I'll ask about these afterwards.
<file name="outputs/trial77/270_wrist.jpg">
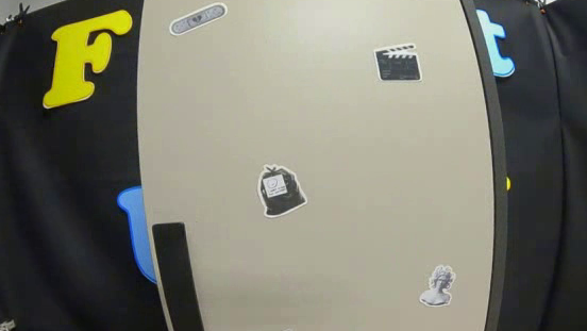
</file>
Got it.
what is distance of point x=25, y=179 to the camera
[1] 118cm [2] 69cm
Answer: 2
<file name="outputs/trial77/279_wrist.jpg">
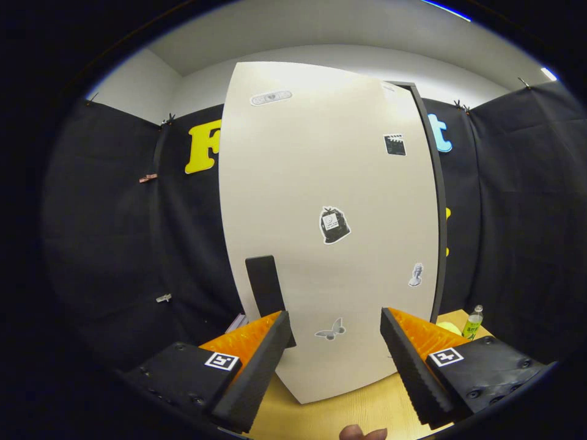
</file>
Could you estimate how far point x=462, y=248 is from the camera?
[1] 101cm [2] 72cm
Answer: 2
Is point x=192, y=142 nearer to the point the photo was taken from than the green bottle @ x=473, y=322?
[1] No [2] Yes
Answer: 1
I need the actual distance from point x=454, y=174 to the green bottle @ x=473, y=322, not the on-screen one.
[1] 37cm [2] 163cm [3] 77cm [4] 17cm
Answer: 3
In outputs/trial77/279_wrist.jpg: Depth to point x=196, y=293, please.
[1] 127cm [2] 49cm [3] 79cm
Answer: 3
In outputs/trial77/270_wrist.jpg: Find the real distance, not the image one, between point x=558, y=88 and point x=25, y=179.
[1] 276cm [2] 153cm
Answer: 2
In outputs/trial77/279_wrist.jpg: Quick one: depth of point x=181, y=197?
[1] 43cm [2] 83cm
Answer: 2
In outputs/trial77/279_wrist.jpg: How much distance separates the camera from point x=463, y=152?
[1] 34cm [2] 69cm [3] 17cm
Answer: 2
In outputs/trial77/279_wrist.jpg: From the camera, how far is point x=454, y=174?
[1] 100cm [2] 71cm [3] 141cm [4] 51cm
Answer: 2
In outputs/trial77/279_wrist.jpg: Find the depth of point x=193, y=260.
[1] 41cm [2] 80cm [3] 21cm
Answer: 2
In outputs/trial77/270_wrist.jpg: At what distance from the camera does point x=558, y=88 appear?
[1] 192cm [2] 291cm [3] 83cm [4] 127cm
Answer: 3
